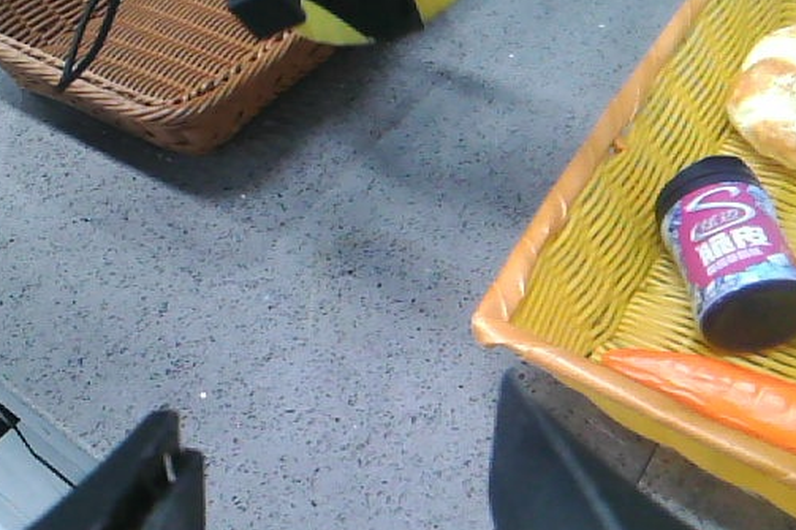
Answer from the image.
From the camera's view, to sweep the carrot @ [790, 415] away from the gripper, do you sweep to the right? Yes
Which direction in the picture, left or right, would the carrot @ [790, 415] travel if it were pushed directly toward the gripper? Left
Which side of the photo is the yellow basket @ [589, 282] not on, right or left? Left
